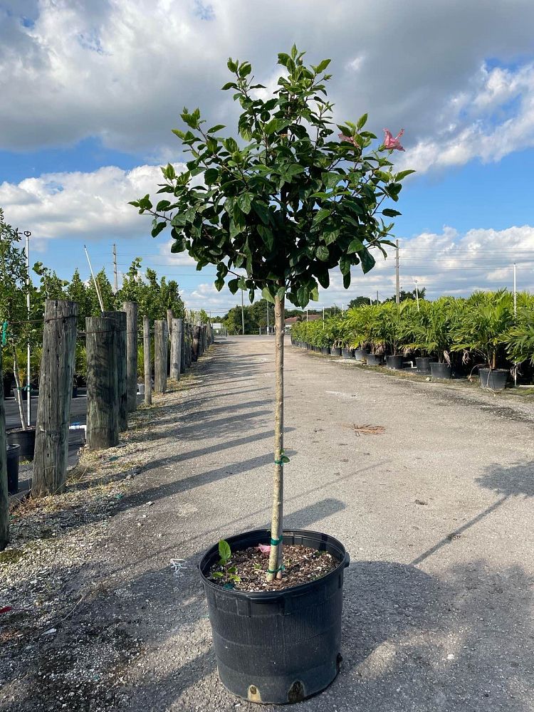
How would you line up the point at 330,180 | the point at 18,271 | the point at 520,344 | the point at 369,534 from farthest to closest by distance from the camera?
the point at 520,344
the point at 18,271
the point at 369,534
the point at 330,180

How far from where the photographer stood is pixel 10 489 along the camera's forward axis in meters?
5.45

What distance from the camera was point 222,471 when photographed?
6.06 meters

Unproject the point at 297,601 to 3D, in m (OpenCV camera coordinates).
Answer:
(0.13, 1.06, 2.27)

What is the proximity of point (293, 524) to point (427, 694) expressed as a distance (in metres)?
2.11

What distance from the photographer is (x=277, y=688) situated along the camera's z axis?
2336mm

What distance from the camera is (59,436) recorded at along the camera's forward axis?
199 inches

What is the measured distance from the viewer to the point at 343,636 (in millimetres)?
2777

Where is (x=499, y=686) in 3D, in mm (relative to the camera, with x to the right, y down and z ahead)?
(1042, 1482, 2361)

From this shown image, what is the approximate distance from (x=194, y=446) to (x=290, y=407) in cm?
335

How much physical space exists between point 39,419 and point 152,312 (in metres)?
15.9

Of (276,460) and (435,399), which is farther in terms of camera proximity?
(435,399)

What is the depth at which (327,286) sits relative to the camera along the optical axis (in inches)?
102

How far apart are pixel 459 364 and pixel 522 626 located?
1233 cm

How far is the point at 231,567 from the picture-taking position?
275 cm

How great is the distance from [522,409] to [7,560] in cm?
844

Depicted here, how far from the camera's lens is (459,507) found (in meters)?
4.58

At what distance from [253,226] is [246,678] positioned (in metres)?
2.05

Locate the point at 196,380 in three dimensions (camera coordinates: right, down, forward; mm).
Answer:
(-2221, 778, 16688)

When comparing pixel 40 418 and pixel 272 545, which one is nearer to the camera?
pixel 272 545

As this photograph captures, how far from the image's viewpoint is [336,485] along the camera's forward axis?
5.34m

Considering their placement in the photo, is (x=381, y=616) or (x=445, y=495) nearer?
(x=381, y=616)

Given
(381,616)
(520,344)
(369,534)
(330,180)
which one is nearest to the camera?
(330,180)
